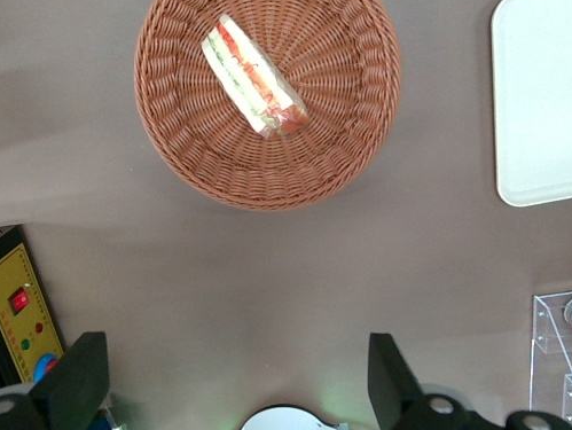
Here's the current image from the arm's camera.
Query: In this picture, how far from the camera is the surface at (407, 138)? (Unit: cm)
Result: 56.3 cm
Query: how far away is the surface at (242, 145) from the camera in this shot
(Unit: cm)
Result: 55.1 cm
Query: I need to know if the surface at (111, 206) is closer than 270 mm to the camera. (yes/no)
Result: no
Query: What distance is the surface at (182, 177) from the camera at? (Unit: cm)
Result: 52.1 cm
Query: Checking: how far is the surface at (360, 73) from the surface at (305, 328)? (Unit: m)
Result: 0.370 m
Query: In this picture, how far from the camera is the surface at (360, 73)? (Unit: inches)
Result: 20.5 in
